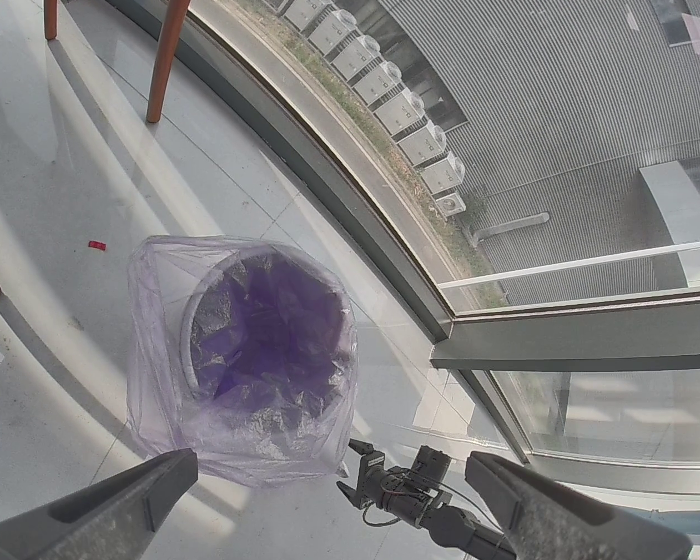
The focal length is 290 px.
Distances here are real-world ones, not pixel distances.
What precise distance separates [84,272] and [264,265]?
0.31m

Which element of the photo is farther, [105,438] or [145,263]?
[105,438]

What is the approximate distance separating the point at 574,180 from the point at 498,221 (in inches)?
7.51

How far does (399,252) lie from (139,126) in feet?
2.21

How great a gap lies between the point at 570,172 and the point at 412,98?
0.33 metres

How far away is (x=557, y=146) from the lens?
45.3 centimetres

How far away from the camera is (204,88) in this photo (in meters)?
0.54

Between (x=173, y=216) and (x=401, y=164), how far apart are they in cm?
48.1

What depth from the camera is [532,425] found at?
127.7 cm

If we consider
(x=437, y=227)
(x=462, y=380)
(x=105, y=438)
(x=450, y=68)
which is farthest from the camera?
(x=462, y=380)

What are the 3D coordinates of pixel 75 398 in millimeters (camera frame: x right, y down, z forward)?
(-416, 168, 298)

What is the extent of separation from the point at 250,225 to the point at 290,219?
0.10 meters

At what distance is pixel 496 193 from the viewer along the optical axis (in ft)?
1.91

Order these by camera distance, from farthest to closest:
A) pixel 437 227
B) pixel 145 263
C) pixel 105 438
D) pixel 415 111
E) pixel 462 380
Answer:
pixel 462 380, pixel 437 227, pixel 415 111, pixel 105 438, pixel 145 263

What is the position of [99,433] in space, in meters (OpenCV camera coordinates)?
(-0.390, 0.230, 0.309)

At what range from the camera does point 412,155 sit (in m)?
0.60

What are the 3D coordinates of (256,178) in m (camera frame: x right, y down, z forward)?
(-0.197, -0.222, 0.592)

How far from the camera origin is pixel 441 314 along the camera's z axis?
0.89 m

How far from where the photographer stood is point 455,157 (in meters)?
0.56

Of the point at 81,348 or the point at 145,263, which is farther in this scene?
the point at 81,348

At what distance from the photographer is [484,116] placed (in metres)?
0.48

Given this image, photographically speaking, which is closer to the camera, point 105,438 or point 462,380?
point 105,438

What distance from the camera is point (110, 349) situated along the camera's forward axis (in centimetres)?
35.3
